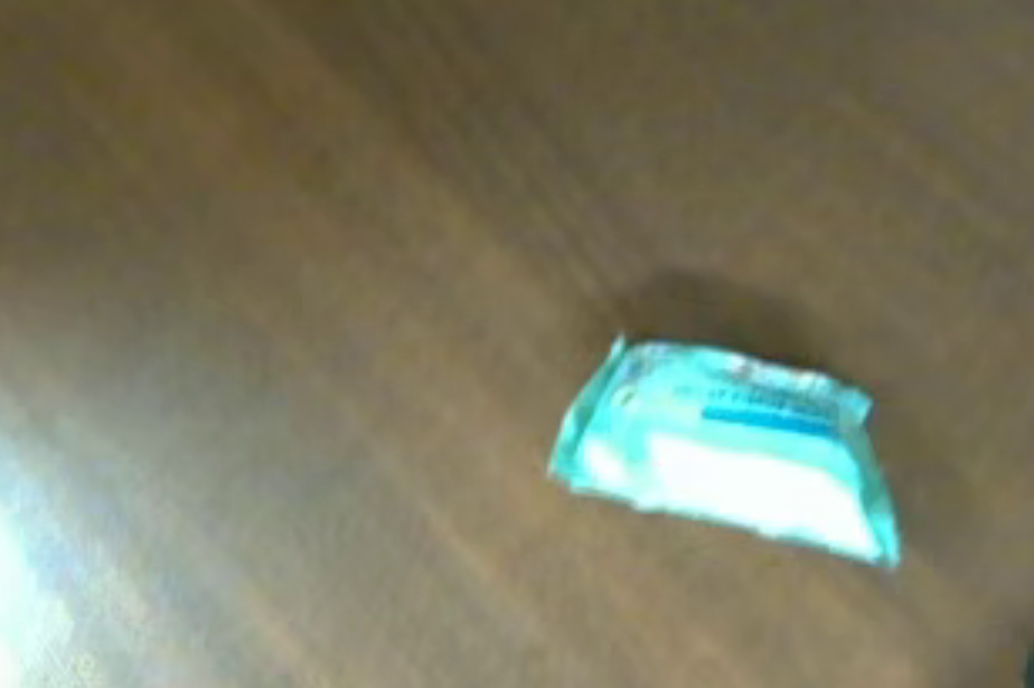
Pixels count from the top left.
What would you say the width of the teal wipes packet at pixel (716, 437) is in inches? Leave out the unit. 2.4
